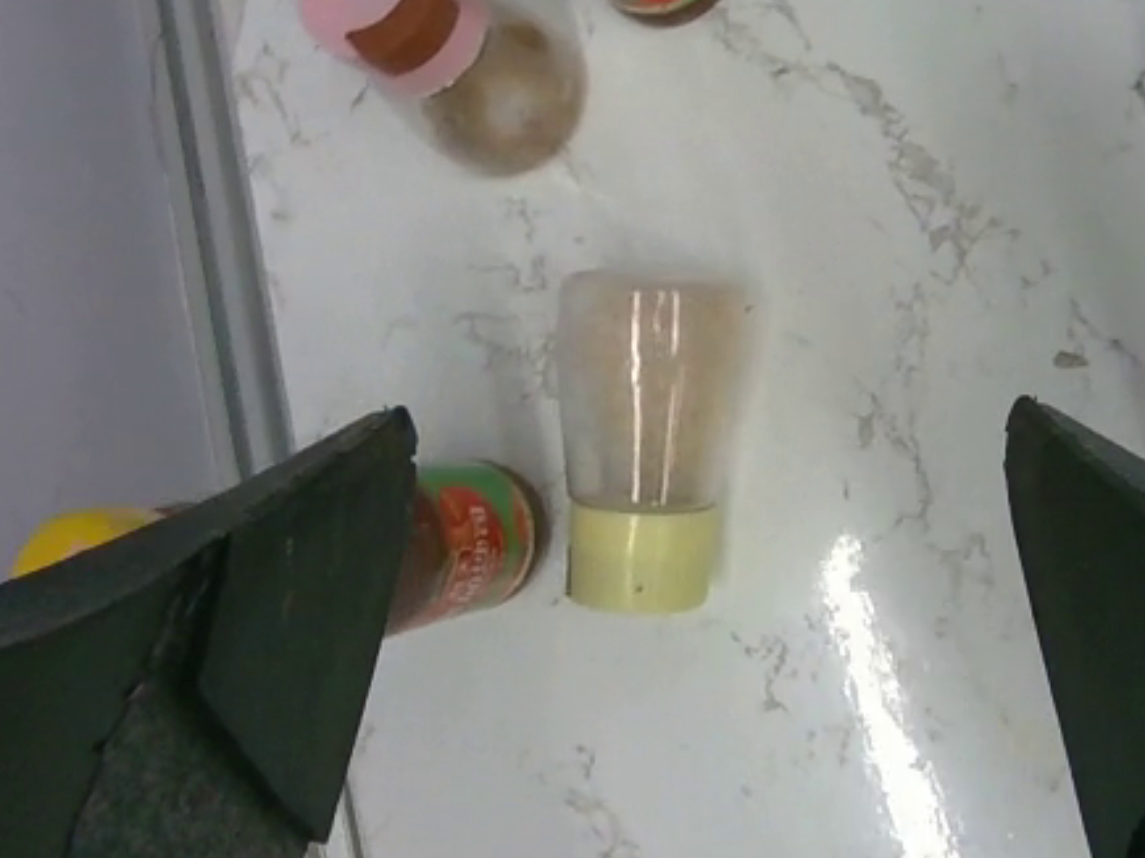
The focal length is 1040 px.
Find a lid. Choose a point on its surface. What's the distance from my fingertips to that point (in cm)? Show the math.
Where the fingertips would meet: pixel (706, 430), depth ~ 14.9 cm
Lid: pixel (635, 561), depth ~ 32.4 cm
Ahead = object depth - fingertip depth = 32.4 - 14.9 = 17.5 cm
Right of the fingertips ~ -2.4 cm
Down from the fingertips ~ 6.3 cm
Distance = sqrt(ahead**2 + right**2 + down**2) = sqrt(17.5**2 + (-2.4)**2 + 6.3**2) = 18.8 cm
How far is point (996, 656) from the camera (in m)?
0.340
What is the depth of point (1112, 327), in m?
0.348
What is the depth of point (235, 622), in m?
0.095
